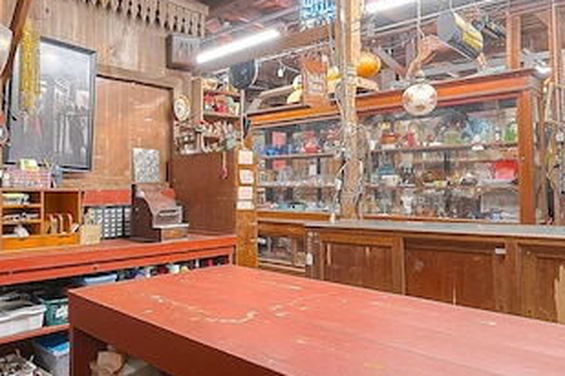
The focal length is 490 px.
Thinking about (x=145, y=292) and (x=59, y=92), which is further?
(x=59, y=92)

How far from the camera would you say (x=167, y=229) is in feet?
11.9

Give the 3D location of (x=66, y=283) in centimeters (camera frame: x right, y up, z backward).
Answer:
(-152, -66, -340)

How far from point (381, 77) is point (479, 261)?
17.9 ft

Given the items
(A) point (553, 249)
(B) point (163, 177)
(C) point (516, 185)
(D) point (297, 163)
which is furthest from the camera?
(D) point (297, 163)

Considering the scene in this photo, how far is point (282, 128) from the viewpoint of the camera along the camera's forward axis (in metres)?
7.22

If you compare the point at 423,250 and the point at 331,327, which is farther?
the point at 423,250

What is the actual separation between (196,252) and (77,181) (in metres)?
1.12

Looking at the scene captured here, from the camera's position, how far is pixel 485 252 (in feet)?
10.7

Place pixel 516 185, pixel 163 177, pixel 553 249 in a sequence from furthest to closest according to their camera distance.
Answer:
pixel 516 185 → pixel 163 177 → pixel 553 249

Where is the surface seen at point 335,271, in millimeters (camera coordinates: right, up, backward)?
(371, -598, -3833)

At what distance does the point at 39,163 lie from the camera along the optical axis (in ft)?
11.6

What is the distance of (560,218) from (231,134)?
364 centimetres

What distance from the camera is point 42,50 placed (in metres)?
3.49

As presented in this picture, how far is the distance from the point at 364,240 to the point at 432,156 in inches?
112

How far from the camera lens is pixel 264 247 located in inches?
266

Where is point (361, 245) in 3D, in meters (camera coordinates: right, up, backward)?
(0.54, -0.39, -3.70)

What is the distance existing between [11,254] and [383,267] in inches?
95.7

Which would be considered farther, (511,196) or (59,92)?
(511,196)

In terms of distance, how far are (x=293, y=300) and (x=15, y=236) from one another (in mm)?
2166

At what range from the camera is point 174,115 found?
14.9ft

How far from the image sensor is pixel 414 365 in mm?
1144

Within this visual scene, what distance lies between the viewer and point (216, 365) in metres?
1.22
